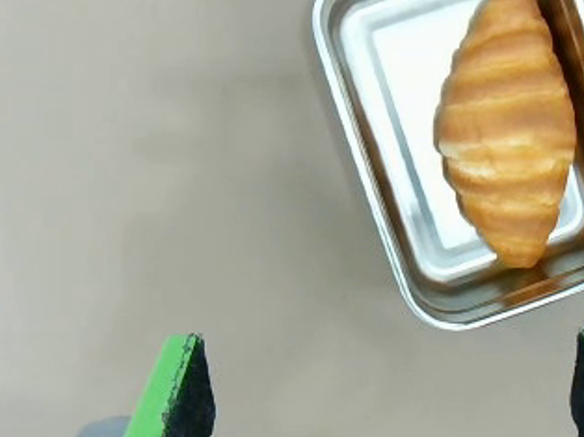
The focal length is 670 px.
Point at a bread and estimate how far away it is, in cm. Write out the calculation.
Position in the image: (504, 116)
Edge pixels: (474, 19), (541, 253)
Apparent size = sqrt((541 - 474)^2 + (253 - 19)^2) = 243 px
Real size: about 12.7 cm
Depth = focal length * real size / apparent size = 670 * 12.7 / 243 = 35.0 cm
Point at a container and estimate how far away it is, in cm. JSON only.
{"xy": [393, 12], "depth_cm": 35.6}
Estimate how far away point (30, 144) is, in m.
0.360
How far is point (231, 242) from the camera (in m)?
0.369
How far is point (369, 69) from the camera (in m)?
0.359
